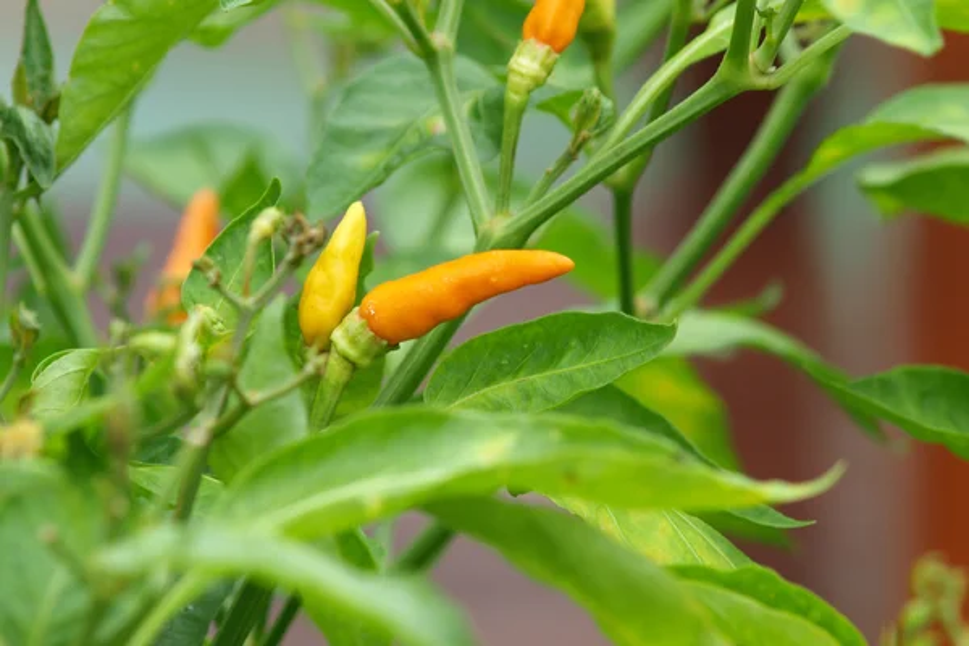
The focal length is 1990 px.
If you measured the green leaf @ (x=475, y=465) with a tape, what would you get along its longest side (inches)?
3.6

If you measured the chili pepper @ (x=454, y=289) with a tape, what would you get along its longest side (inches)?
1.5

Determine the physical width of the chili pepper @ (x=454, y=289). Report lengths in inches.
0.4

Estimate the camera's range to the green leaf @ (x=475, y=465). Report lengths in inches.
11.6

